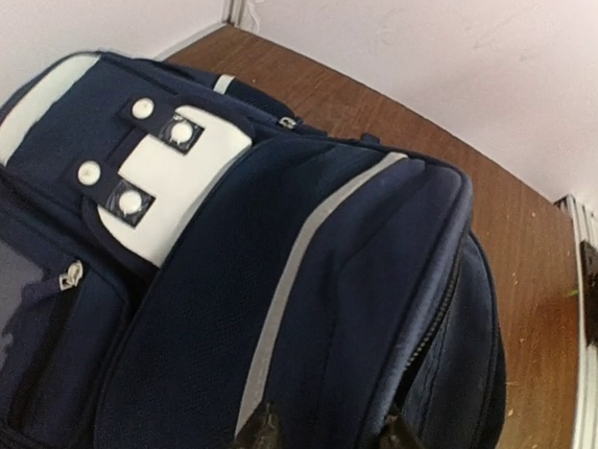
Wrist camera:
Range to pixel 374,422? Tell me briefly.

It's roughly 0.076 m from the lens.

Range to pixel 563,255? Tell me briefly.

It's roughly 0.431 m from the lens.

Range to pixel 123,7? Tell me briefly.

It's roughly 0.348 m from the lens.

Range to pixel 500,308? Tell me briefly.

It's roughly 0.348 m from the lens.

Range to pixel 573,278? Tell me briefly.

It's roughly 0.412 m from the lens.

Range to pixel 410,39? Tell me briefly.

It's roughly 0.493 m from the lens.

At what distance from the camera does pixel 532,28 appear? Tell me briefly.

Close to 0.382 m.

